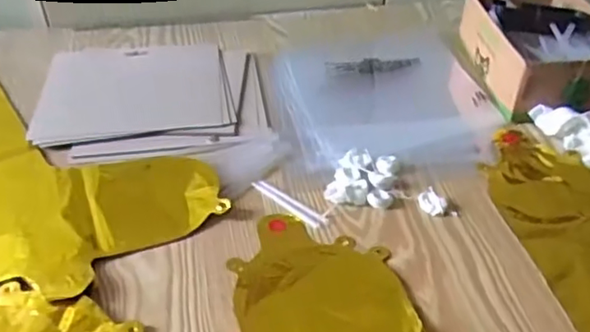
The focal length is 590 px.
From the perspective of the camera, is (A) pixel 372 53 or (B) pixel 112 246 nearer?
(B) pixel 112 246

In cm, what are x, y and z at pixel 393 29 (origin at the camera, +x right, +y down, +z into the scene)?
(13.3, -18.5, 79.5)

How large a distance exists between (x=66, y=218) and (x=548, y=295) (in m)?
0.395

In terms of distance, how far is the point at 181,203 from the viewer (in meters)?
0.519

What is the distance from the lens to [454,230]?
0.497 metres

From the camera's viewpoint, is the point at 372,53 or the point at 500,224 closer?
the point at 500,224

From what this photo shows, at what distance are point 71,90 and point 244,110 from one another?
20.0 centimetres

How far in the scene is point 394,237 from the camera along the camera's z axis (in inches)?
19.36

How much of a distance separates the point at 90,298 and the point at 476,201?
0.332m

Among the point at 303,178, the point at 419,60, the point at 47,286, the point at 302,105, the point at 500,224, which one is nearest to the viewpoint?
the point at 47,286

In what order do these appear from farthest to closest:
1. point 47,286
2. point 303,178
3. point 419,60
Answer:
point 419,60
point 303,178
point 47,286

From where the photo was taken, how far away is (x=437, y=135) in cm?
60.4

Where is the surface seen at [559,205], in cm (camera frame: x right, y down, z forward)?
(23.1, 3.5, 51.3)

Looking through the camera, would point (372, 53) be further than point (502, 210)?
Yes

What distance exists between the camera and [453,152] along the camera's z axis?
582mm

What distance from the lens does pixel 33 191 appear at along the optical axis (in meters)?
0.530

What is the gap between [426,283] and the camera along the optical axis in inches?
17.89

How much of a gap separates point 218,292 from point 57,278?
0.124 meters

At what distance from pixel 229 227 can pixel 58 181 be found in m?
0.172

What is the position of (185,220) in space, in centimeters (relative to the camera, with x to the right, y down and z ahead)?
(-9.4, 4.7, 50.4)

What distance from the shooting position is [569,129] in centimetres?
58.6

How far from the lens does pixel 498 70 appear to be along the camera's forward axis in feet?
2.076

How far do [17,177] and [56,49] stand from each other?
257mm
